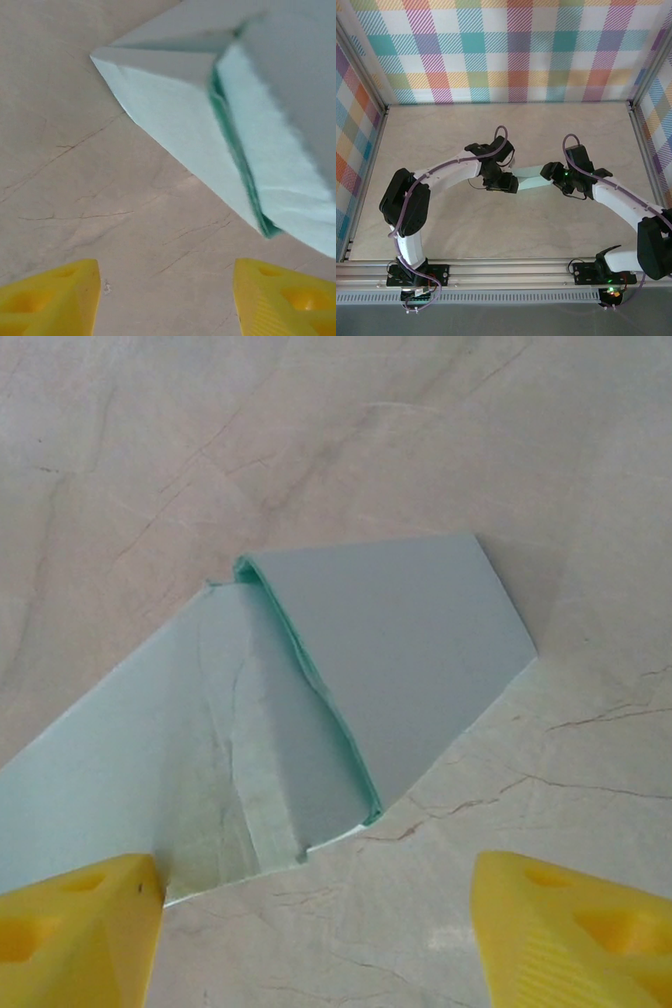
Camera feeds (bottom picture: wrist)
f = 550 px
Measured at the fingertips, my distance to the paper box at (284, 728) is 0.030 m.
